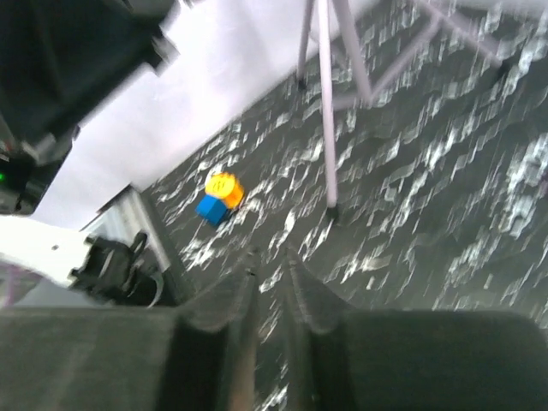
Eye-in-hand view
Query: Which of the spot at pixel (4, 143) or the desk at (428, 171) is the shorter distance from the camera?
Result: The spot at pixel (4, 143)
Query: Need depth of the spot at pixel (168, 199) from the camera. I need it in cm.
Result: 67.9 cm
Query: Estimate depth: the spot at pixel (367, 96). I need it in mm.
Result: 465 mm
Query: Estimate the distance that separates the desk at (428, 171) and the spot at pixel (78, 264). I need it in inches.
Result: 19.1 in
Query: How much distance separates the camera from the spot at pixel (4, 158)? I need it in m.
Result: 0.213 m
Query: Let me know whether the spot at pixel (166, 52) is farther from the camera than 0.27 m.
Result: No
